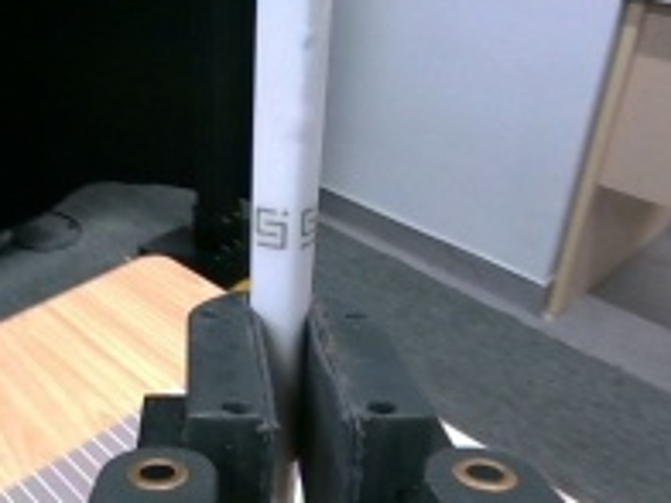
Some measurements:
Looking through the camera, point (433,94) is about 1.7 m away.
Point (518,395) lies at roughly 1.5 m from the camera.
A string stretched from point (498,148) to the white chopstick near (292,118) would measure 1.6 m.
Looking through the camera, point (213,272) is about 1.8 m away.
Along the camera's viewing axis, point (576,217) is 1.6 m out.
The z-distance from the camera to point (439,179) is 1.8 m.
